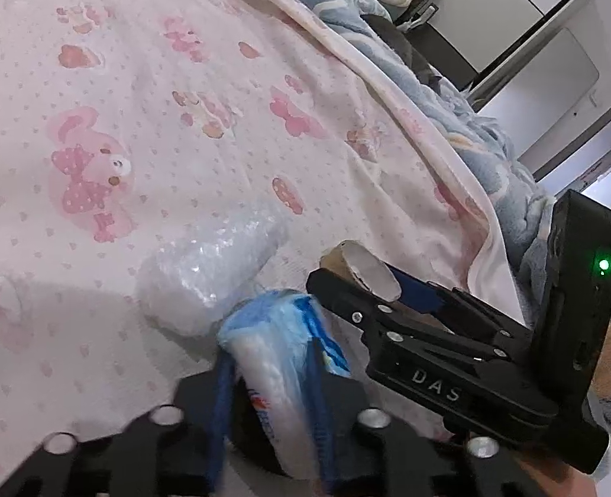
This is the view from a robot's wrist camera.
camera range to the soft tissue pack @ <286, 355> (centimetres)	11
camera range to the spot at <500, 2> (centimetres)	144
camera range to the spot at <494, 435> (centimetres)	11
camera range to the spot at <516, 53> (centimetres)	153
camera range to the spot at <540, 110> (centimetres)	182
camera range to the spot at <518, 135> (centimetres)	197
